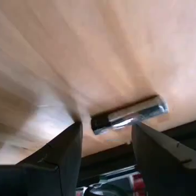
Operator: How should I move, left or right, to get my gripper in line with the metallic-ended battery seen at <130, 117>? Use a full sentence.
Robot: Relative to the end effector, the metallic-ended battery seen at <130, 117> falls on the right.
